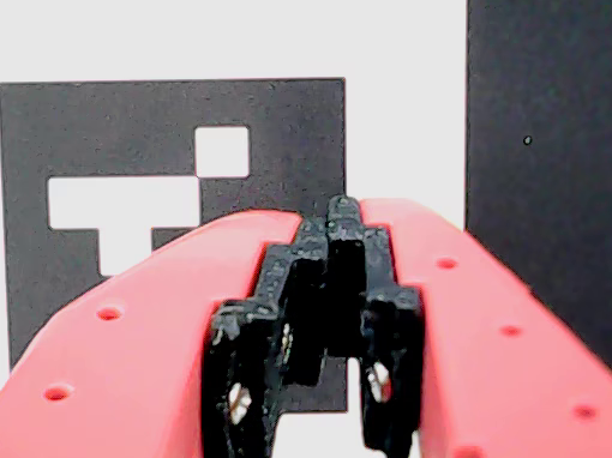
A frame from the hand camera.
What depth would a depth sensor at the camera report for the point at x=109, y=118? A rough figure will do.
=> 8cm
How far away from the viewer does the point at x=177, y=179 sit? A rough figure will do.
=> 8cm
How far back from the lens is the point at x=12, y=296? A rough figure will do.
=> 8cm
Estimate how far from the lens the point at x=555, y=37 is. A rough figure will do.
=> 8cm
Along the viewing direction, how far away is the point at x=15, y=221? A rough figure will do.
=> 8cm
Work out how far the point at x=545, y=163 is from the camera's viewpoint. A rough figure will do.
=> 8cm
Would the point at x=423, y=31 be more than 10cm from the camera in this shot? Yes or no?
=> no
